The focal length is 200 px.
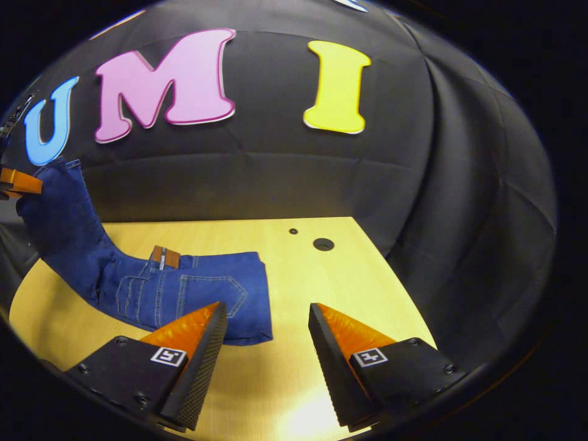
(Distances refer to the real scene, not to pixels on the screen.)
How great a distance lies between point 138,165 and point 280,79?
0.43 m

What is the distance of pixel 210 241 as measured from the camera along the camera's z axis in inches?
19.26

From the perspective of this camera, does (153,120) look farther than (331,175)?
No

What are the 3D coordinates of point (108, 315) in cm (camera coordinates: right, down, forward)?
(-36.3, 22.4, 21.2)

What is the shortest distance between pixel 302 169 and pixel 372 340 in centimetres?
46.8

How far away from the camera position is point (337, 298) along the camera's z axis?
35.2 cm

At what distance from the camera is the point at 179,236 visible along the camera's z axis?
49.0 centimetres

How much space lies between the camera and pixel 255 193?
1.718 feet

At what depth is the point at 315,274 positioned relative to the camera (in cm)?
41.2

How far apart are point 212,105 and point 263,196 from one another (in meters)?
0.30

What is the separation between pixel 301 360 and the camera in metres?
0.23

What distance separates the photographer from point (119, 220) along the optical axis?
0.47 m

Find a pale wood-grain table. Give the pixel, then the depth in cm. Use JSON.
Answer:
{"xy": [313, 275], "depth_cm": 40.8}

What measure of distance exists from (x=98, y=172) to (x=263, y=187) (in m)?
0.51

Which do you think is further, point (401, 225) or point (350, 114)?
point (401, 225)

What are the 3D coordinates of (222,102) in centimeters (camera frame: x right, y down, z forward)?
(-14.2, -29.7, 33.6)

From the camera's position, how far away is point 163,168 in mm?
403

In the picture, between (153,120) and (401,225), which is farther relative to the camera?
(401,225)
